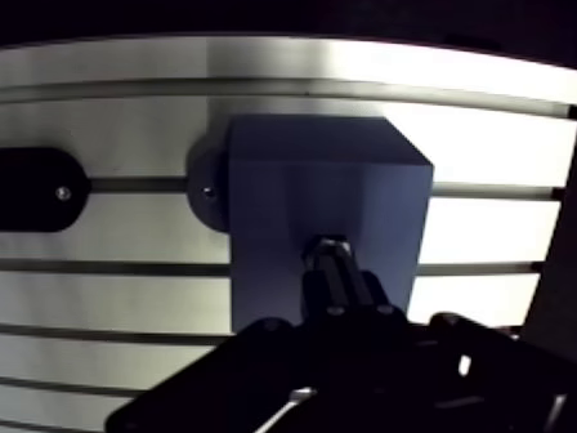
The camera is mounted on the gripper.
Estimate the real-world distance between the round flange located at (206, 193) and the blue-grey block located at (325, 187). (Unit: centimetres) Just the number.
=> 8.2
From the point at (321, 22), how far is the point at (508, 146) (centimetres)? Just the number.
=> 12.0
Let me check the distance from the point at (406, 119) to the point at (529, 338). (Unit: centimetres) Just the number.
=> 166.7
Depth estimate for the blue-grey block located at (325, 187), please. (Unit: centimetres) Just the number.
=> 17.4
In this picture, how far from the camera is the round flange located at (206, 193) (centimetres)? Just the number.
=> 23.7
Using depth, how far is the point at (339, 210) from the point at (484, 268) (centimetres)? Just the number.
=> 15.4
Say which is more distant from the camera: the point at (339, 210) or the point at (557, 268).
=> point at (557, 268)
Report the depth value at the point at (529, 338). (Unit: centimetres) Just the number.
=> 160.5
